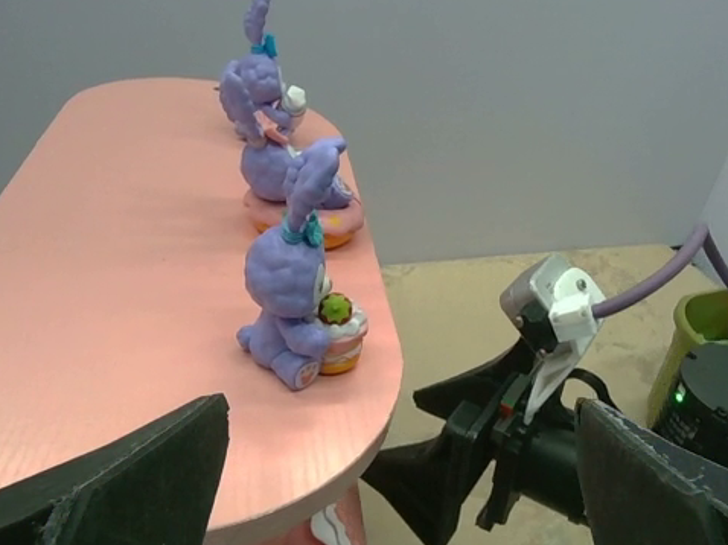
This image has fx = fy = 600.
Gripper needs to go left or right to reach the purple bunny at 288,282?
left
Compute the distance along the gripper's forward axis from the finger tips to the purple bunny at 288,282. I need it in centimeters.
6.1
